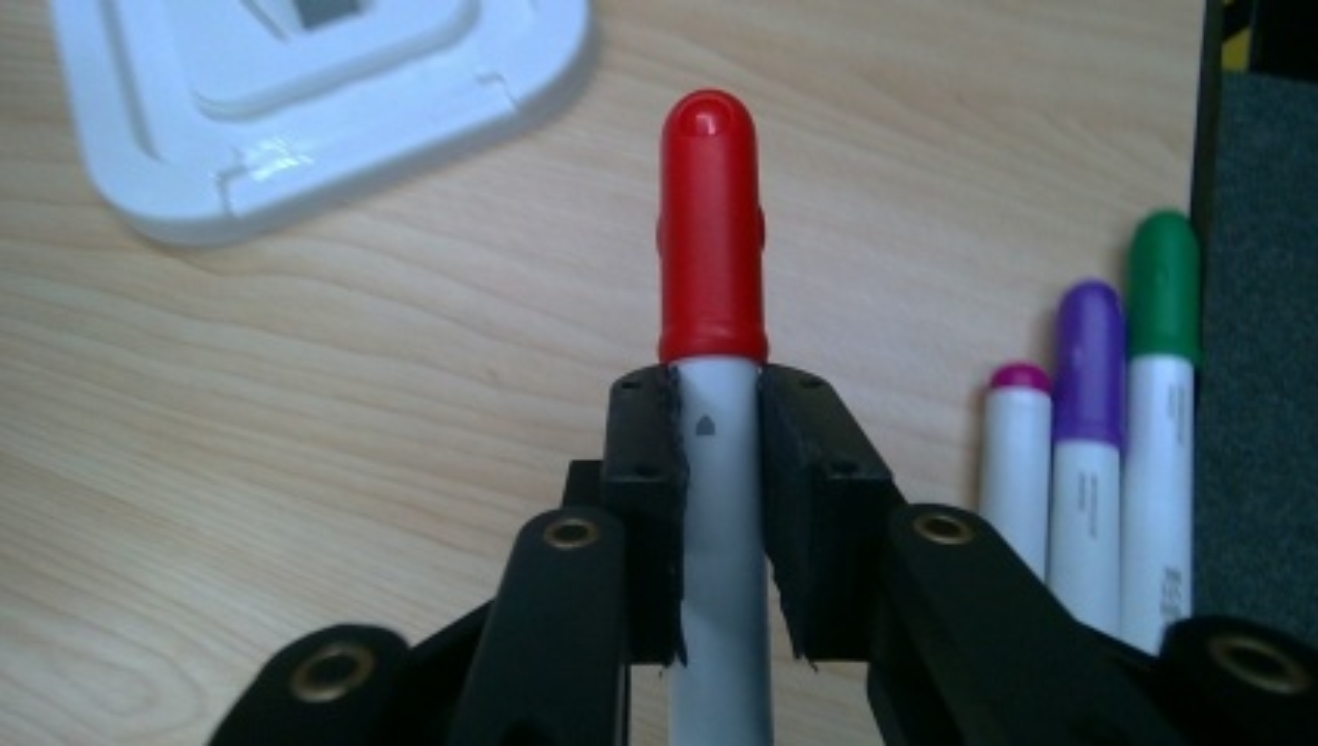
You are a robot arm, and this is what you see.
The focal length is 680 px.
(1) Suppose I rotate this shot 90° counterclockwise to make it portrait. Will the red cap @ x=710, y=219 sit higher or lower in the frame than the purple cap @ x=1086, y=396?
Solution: Lower.
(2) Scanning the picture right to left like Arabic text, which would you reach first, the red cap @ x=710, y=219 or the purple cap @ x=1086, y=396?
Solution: The purple cap.
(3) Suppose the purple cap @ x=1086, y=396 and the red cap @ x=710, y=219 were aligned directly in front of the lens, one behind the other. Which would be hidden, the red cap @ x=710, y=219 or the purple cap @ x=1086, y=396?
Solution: The purple cap.
